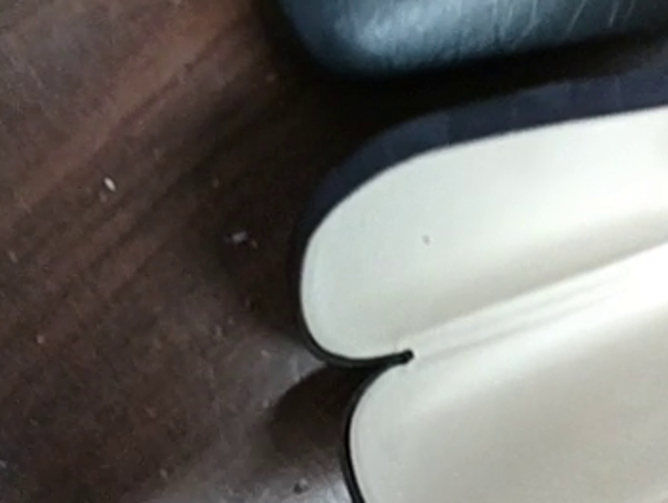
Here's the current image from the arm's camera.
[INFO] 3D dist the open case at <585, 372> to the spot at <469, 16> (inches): 3
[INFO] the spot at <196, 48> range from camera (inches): 5
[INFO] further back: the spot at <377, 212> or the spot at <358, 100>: spot at <358, 100>
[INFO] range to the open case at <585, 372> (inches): 6
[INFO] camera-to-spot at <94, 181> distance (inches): 5
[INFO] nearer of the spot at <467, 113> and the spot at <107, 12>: spot at <467, 113>
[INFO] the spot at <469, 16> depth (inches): 5
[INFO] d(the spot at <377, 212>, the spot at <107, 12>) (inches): 3
